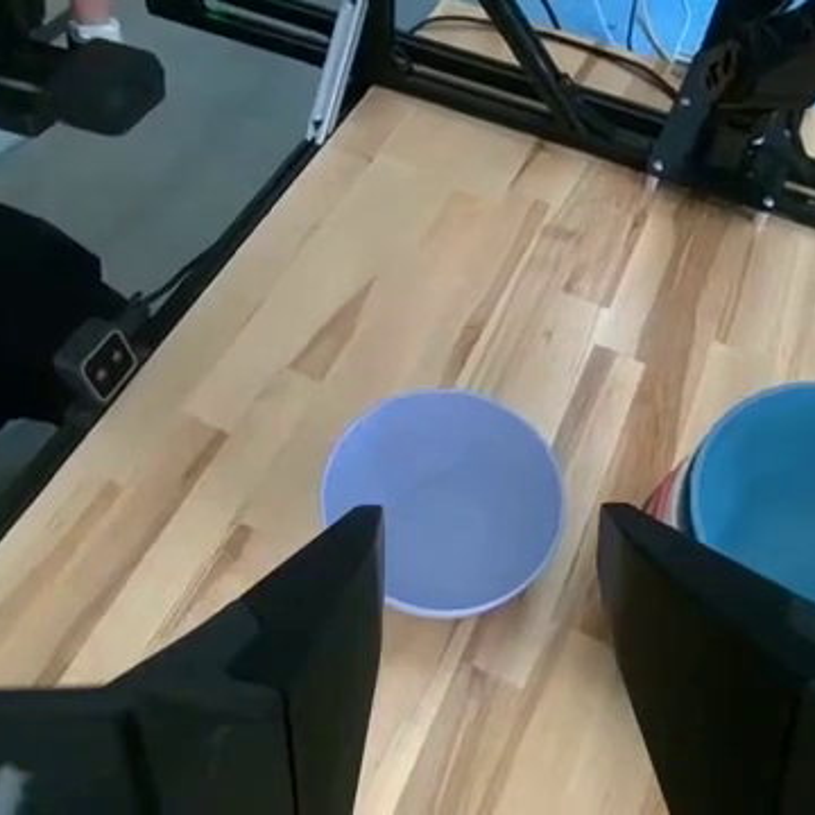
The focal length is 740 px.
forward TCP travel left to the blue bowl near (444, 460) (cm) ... 35.1
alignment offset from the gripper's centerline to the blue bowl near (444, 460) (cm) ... 0.1 left / 14.7 down
